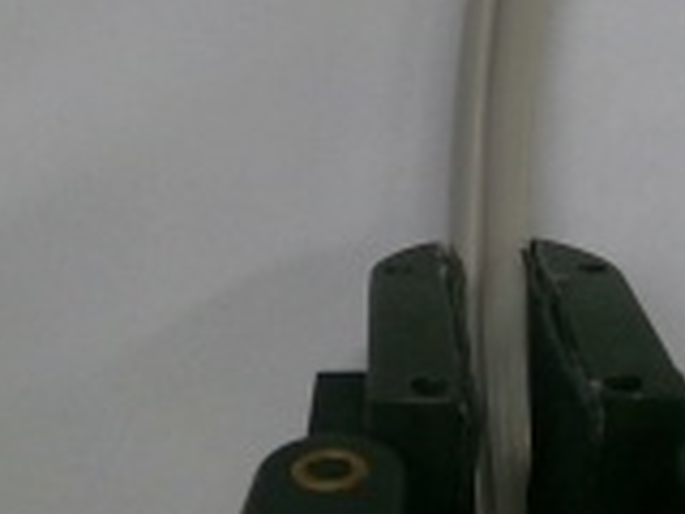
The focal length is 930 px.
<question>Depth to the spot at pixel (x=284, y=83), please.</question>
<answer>0.125 metres</answer>
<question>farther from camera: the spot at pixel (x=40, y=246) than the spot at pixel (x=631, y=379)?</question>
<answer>yep</answer>
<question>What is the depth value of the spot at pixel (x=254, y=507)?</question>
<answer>0.066 metres</answer>
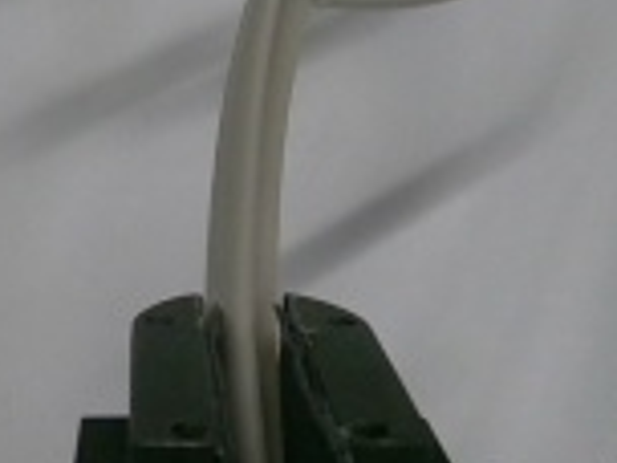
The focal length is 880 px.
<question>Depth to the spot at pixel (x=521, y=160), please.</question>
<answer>0.227 metres</answer>
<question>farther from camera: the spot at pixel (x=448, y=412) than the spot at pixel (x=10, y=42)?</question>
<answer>nope</answer>
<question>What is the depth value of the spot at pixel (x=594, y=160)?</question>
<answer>0.231 metres</answer>
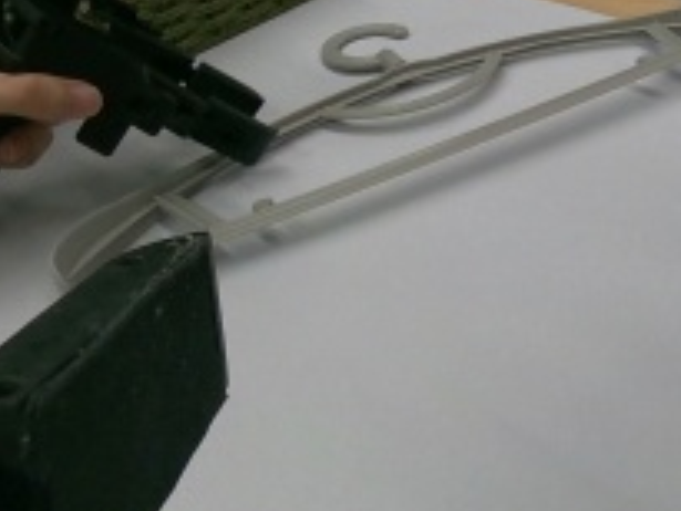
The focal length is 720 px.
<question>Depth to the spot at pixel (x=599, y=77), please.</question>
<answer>0.410 metres</answer>
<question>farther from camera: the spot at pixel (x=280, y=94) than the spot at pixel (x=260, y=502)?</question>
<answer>yep</answer>
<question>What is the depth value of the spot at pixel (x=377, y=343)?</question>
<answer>0.296 metres</answer>
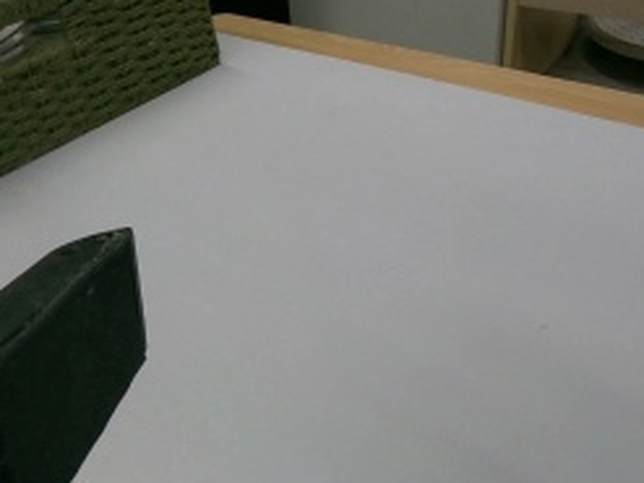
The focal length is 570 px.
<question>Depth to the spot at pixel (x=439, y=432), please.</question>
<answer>0.248 metres</answer>
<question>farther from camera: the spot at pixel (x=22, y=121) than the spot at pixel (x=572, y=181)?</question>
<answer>yep</answer>
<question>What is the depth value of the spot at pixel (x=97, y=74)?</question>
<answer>0.487 metres</answer>
